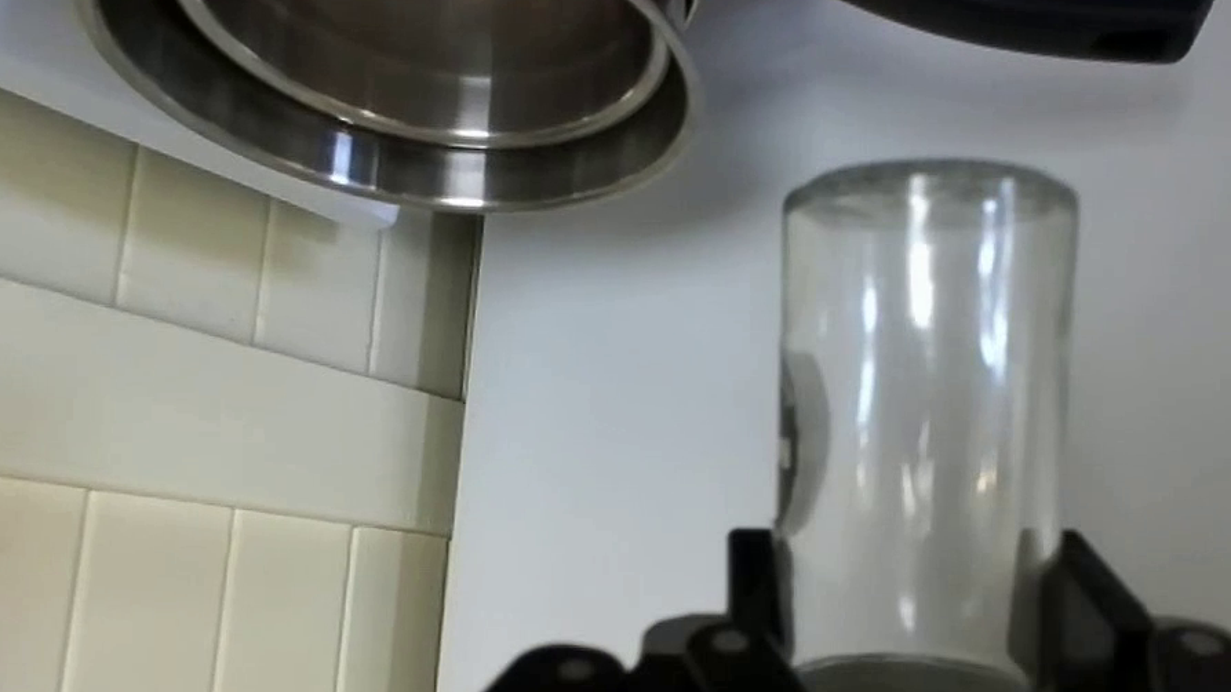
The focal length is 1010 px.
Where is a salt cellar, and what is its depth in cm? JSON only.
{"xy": [925, 421], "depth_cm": 14.5}
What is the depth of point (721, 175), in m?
0.585
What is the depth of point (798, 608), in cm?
15.1
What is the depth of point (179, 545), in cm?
59.0
